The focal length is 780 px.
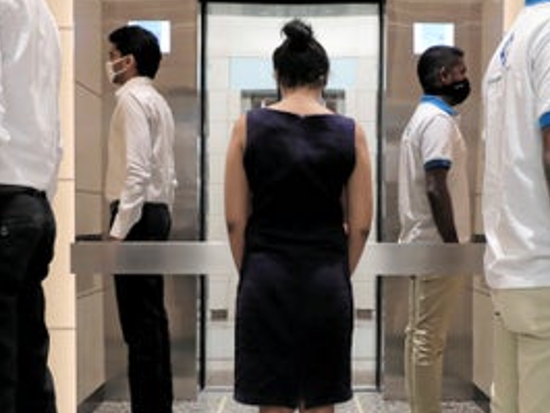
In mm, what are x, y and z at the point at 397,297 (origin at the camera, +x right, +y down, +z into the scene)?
(511, 382, 3195)

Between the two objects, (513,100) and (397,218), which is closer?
(513,100)

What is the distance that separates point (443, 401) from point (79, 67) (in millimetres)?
1935

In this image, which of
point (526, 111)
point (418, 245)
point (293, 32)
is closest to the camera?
point (526, 111)

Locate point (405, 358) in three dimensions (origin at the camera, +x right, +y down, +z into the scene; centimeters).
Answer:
(54, 63, 318)

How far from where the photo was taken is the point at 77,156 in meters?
2.90

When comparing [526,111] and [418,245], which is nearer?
[526,111]

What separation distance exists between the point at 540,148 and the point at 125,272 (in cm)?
166

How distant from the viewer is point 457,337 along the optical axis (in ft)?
10.2

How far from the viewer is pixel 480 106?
306cm

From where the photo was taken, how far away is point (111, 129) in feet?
9.90

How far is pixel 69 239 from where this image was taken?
289 cm

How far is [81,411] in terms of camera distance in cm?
297

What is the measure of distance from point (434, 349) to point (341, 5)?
1481 mm

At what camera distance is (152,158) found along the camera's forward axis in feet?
10.1

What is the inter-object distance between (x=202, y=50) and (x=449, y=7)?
3.39 feet

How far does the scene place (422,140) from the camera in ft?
10.1

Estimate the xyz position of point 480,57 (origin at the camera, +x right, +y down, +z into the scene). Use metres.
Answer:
(0.82, -0.59, 3.08)

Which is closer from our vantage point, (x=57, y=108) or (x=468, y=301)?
(x=57, y=108)

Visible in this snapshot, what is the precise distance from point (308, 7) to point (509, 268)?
1.86 meters

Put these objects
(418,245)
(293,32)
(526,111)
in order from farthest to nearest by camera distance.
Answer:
1. (418,245)
2. (293,32)
3. (526,111)

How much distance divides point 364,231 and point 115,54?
1.27m

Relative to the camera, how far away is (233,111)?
309cm
